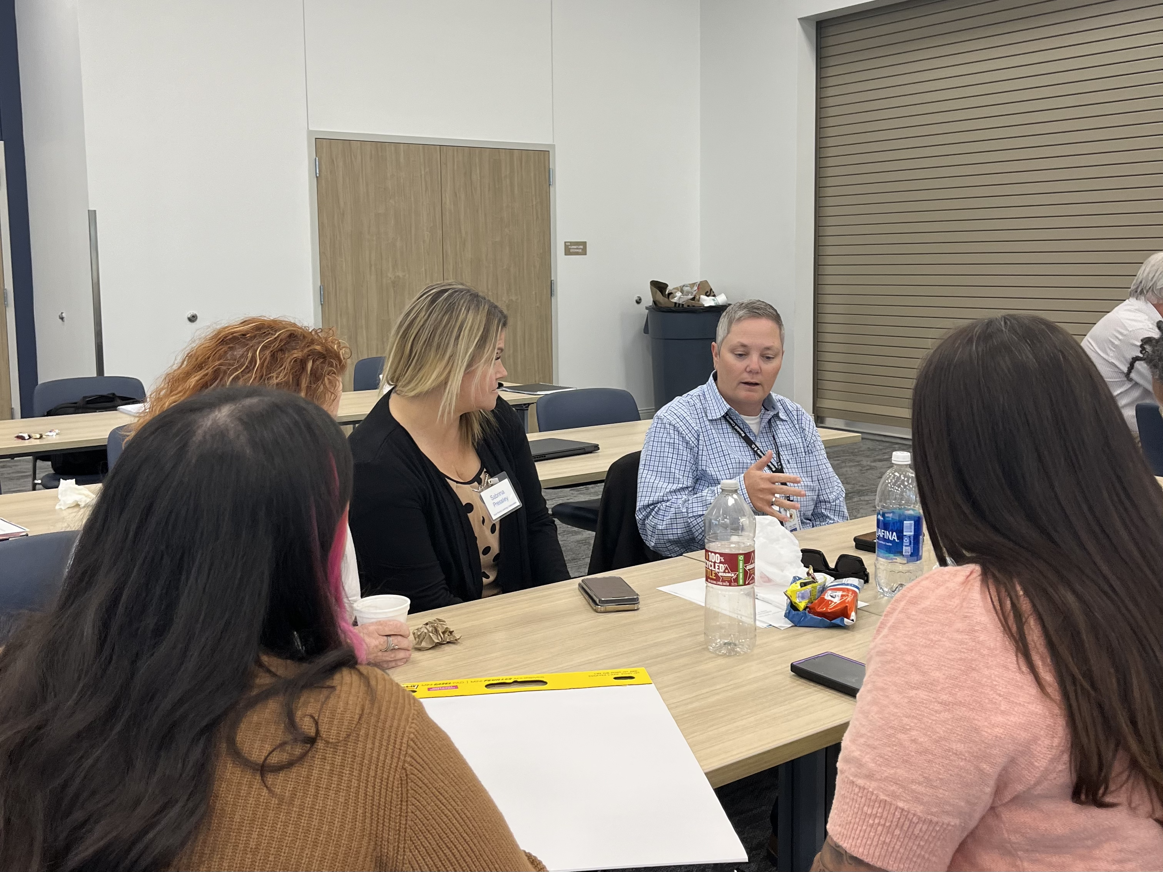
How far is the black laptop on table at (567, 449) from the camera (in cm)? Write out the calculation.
Opposite edges: (531, 453), (597, 444)
Physical size across the view ≈ 25.7 cm
Size in pixels = √((597 - 531)² + (453 - 444)²) = 67 px
Focal length ≈ 1040 px
Distance = focal length · physical size / size in pixels = 1040 · 25.7 / 67 = 398.9 cm
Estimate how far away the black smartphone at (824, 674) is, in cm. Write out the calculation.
Opposite edges: (792, 662), (860, 688)
Physical size across the view ≈ 12.0 cm
Size in pixels = √((860 - 792)² + (688 - 662)²) = 73 px
Distance = focal length · physical size / size in pixels = 1040 · 12.0 / 73 = 171.0 cm
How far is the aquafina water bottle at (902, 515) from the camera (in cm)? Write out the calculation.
Opposite edges: (896, 451), (894, 595)
Physical size across the view ≈ 29.8 cm
Size in pixels = √((896 - 894)² + (595 - 451)²) = 144 px
Distance = focal length · physical size / size in pixels = 1040 · 29.8 / 144 = 215.2 cm
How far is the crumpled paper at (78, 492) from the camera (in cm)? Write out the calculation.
Opposite edges: (57, 494), (96, 494)
Physical size across the view ≈ 11.5 cm
Size in pixels = 96 - 57 = 39 px
Distance = focal length · physical size / size in pixels = 1040 · 11.5 / 39 = 306.7 cm
